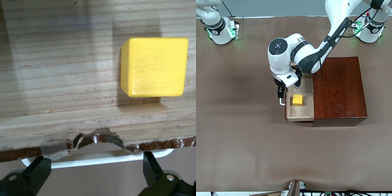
The distance between the lens and the handle bar at (97, 159) is nineteen centimetres.
The estimated depth of the drawer floor at (56, 61) from the camera is twenty centimetres.
In this image, the depth of the spot at (61, 182) is roughly thirty-three centimetres.
The estimated depth of the spot at (40, 35) from the camera is nineteen centimetres.
Measured in 3D, the distance from the handle bar at (97, 159) to the drawer floor at (56, 61) is thirteen centimetres.
The spot at (40, 35) and the spot at (173, 95) sit about seventeen centimetres from each other.
From the camera's viewpoint, the closer of the spot at (10, 33) and the spot at (173, 95) is the spot at (173, 95).
The real-world distance between the spot at (79, 116) and the spot at (82, 154) is approximately six centimetres.
